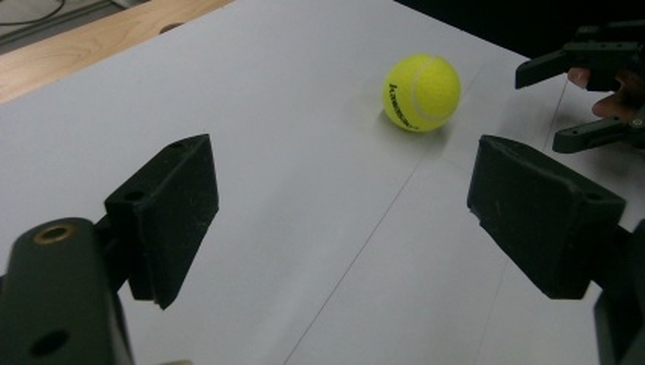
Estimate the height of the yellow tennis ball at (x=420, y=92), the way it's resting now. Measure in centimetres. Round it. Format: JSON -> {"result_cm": 6}
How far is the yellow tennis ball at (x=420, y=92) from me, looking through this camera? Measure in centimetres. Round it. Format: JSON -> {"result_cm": 27}
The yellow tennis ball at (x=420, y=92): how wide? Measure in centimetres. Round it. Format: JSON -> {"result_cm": 6}
